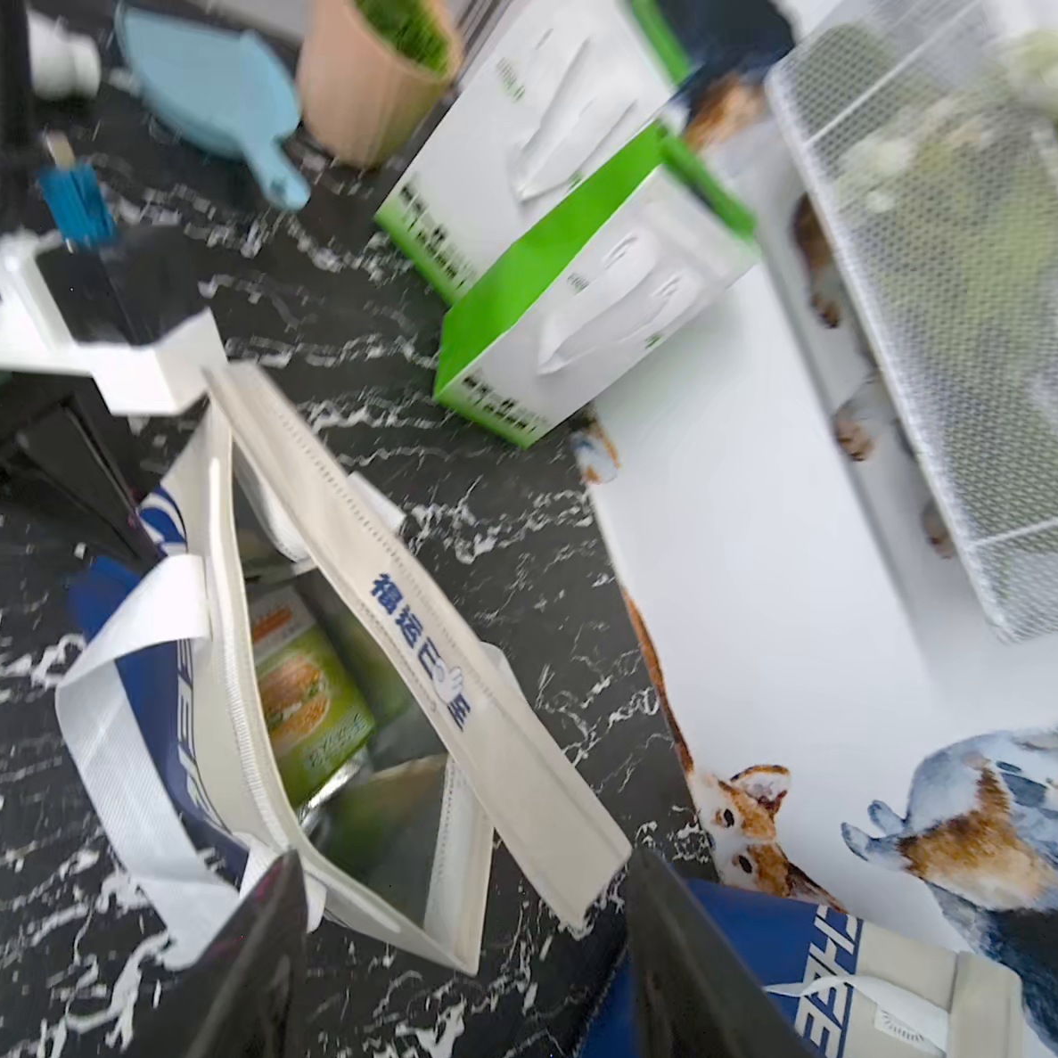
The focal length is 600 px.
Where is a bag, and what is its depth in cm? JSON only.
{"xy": [642, 247], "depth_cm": 42.3}
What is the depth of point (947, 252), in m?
0.354
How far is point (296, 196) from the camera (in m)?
0.499
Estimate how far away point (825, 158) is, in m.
0.393
